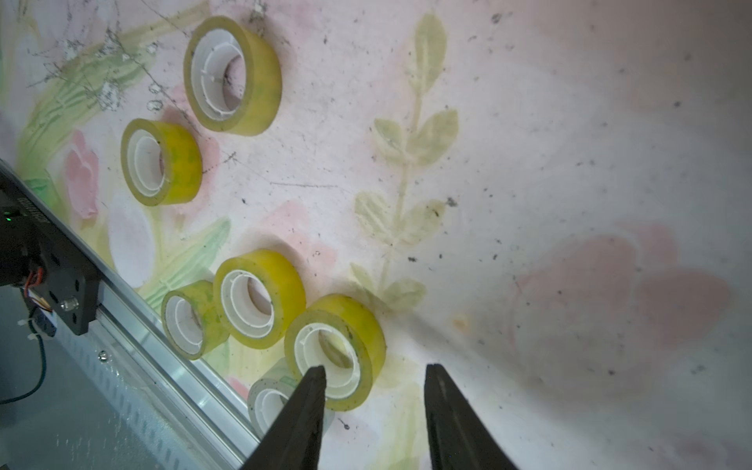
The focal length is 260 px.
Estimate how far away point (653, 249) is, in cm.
8.6
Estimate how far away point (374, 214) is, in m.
0.121
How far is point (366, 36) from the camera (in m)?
0.109
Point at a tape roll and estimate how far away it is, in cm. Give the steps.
Location: (223, 41)
Edges: (183, 69), (281, 82)
Size in pixels = sqrt((281 - 183)^2 + (82 - 69)^2) = 99 px
True size ≈ 4.7 cm
Depth = focal length * true size / size in pixels = 260 * 4.7 / 99 = 12.3 cm
